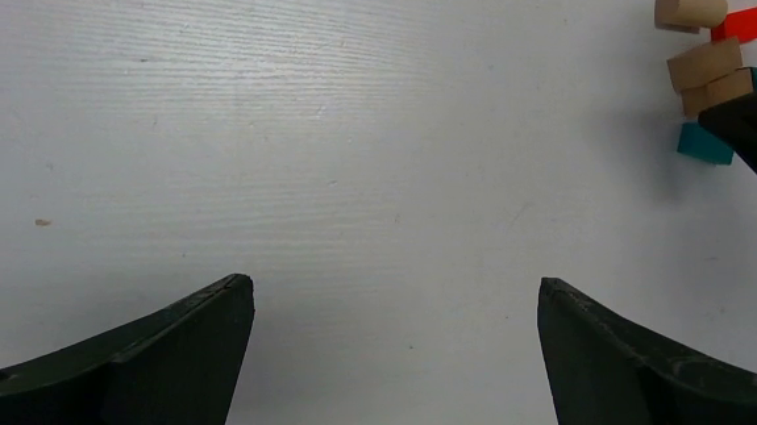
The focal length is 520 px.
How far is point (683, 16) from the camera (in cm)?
38.7
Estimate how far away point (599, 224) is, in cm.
40.5
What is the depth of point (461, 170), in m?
0.356
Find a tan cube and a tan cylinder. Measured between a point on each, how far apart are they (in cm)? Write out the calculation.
Tan cube: pixel (708, 61), depth ≈ 39.4 cm
Tan cylinder: pixel (686, 8), depth ≈ 38.2 cm
Gap across the image ≈ 4.3 cm
Depth gap = 39.4 - 38.2 = 1.2 cm
Total distance = √(gap across the image² + depth gap²) = √(4.3² + 1.2²) = 4.5 cm
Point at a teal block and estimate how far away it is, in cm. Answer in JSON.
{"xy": [698, 142], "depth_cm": 41.6}
